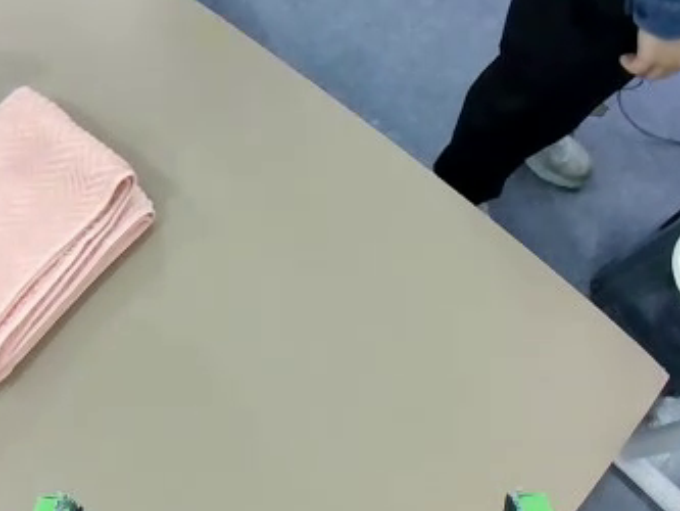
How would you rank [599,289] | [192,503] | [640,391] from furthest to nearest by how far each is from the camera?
[599,289] > [640,391] > [192,503]

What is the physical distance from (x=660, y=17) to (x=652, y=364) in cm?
36.0

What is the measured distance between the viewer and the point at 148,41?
2.567ft

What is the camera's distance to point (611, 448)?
0.650m

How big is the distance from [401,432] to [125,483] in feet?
0.831

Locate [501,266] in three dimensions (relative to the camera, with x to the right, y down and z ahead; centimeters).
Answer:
(15.6, 0.9, 70.6)

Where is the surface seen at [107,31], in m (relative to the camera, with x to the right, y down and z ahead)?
(-0.258, -0.258, 0.788)

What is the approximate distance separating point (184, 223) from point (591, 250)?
1.228 meters

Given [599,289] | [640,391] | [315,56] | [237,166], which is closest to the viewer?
[640,391]

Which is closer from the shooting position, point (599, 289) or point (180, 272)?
point (180, 272)

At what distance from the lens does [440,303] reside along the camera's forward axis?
691 millimetres

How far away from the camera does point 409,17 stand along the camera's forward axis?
1879mm

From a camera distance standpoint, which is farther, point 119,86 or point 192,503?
point 119,86

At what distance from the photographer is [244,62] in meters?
0.775

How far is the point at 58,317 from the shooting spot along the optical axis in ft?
2.177

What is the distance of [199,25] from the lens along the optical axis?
2.598ft

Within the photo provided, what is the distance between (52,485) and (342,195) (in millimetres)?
391

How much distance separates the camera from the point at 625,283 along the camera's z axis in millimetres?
1480

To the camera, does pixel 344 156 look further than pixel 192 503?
Yes

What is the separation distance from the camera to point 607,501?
1.492m

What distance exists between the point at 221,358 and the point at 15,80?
0.402 m

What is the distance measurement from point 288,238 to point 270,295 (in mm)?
60

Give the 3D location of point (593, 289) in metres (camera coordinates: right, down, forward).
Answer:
(0.569, 0.068, 1.598)
